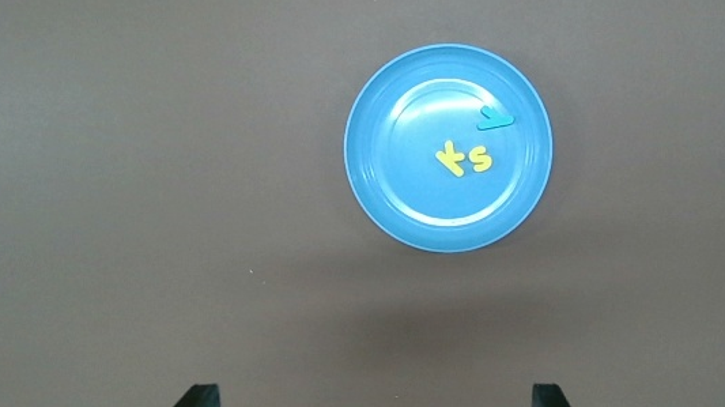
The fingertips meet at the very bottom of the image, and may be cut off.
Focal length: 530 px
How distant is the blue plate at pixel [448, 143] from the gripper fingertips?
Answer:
37.4 cm
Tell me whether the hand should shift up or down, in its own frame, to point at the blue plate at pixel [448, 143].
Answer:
up
